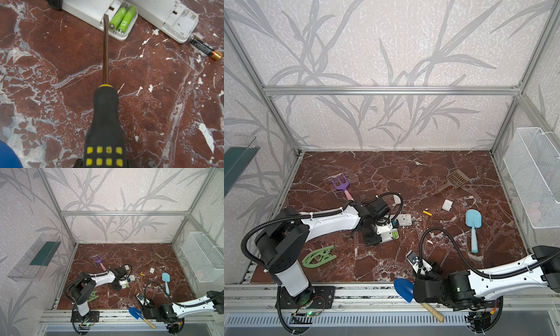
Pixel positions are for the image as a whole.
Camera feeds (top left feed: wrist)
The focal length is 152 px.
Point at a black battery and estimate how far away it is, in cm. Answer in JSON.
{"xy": [205, 48], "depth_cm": 20.3}
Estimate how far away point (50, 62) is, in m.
0.169
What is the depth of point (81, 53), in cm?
17.9
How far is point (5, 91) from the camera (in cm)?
14.9
